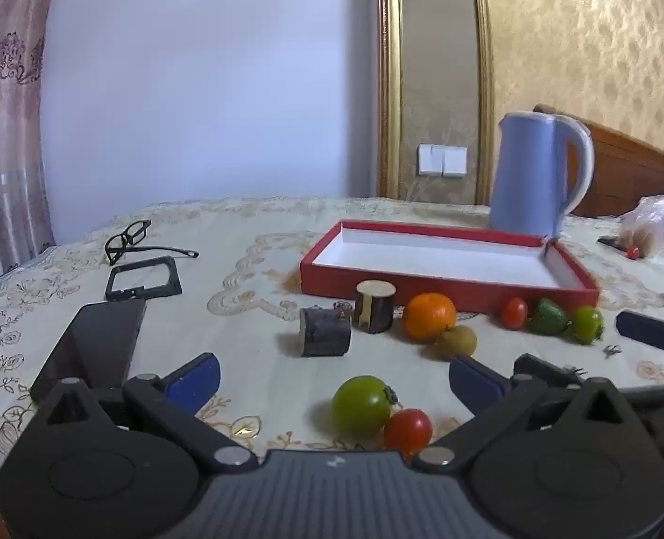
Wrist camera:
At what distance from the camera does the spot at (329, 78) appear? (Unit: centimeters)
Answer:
about 99.8 cm
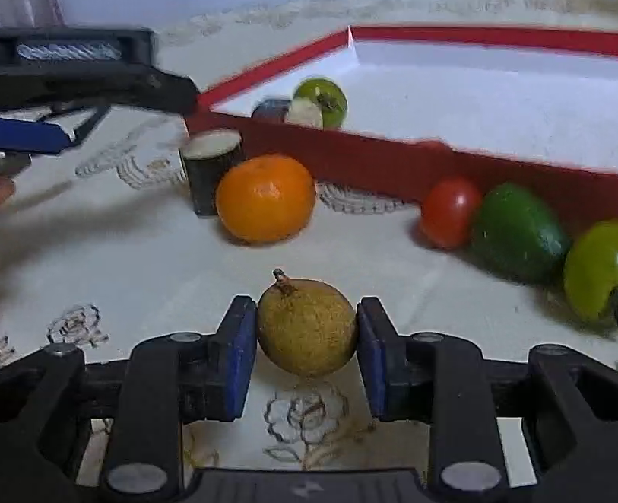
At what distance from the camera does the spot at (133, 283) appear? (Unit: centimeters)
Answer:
about 25.0 cm
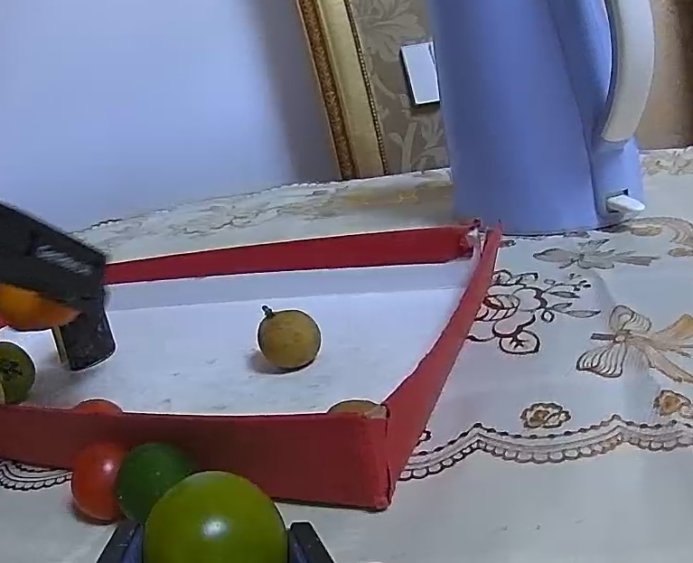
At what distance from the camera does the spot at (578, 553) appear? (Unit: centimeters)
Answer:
about 16.7 cm
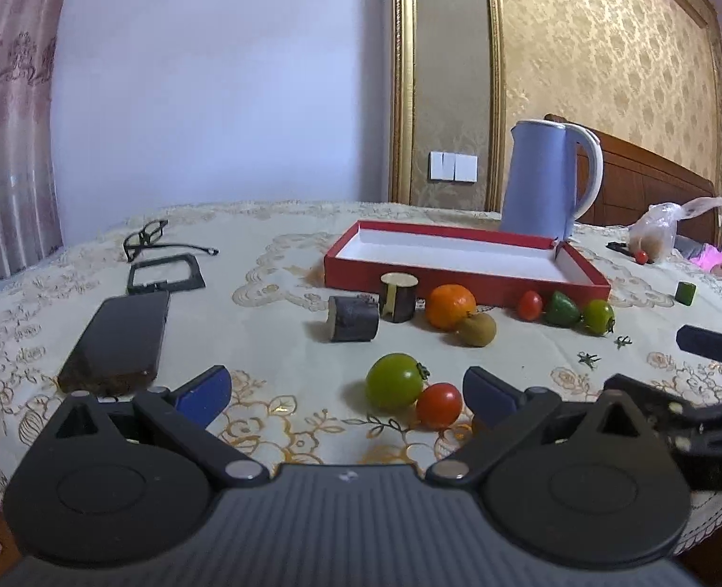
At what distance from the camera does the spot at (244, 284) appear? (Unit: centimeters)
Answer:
about 36.8 cm
